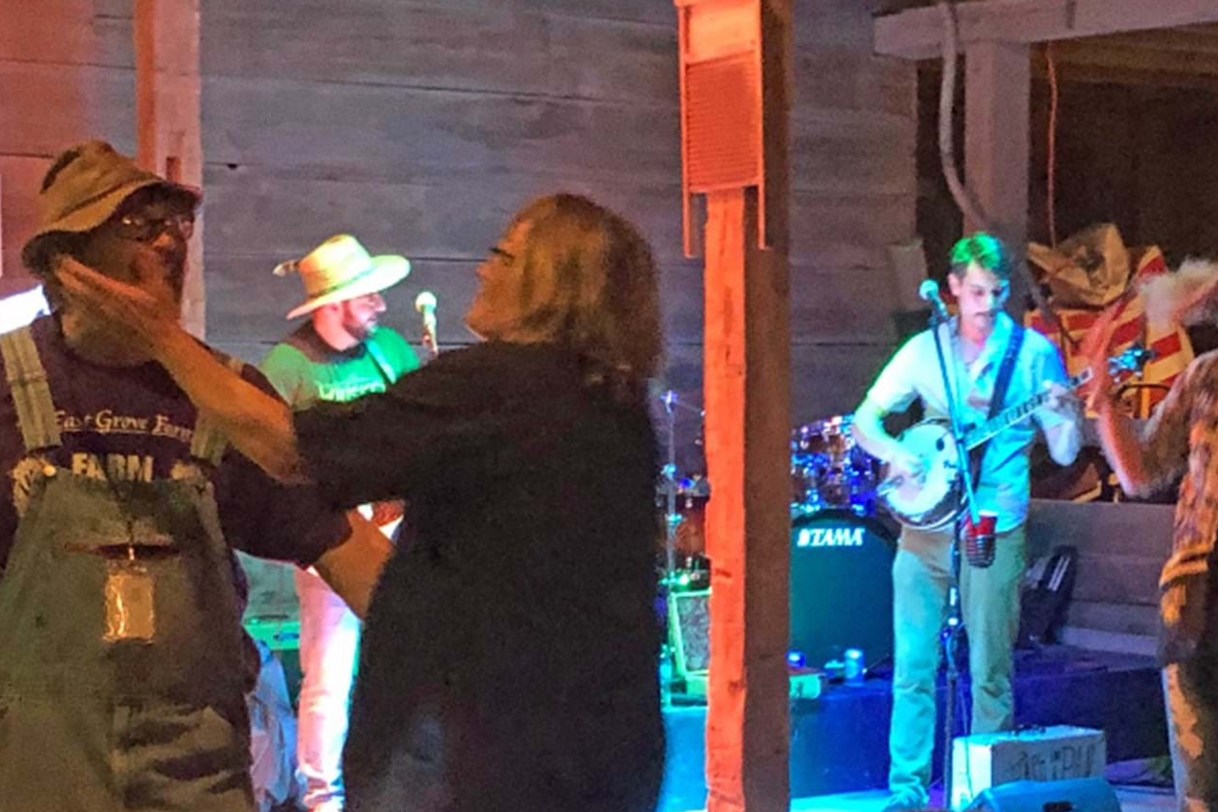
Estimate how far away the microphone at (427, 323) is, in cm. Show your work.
Opposite edges: (425, 290), (429, 356)
Actual size across the line of sight ≈ 22.6 cm
Size in pixels = sqrt((429 - 425)^2 + (356 - 290)^2) = 66 px
Focal length ≈ 2310 px
Depth = focal length * actual size / size in pixels = 2310 * 22.6 / 66 = 791.0 cm
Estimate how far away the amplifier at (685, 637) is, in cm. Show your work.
Opposite edges: (687, 588), (687, 699)
Actual size across the line of sight ≈ 36.3 cm
Size in pixels = 699 - 588 = 111 px
Depth = focal length * actual size / size in pixels = 2310 * 36.3 / 111 = 755.4 cm
